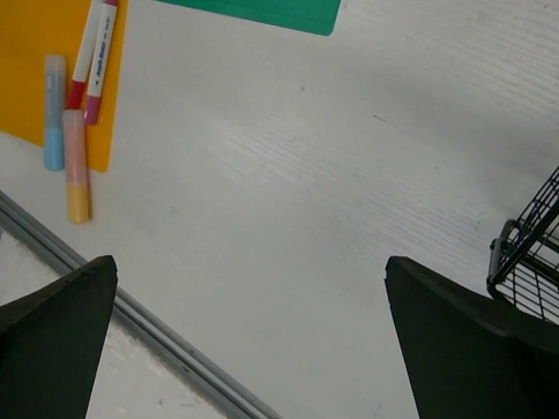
Operator: In the camera's view, which direction should the gripper travel to reach the blue highlighter at pixel x=56, y=66, left or right?
Robot: left
Operator: If the blue highlighter at pixel x=56, y=66 were removed, would the number of items to the left of the gripper, from the camera's view, go down?
Robot: yes
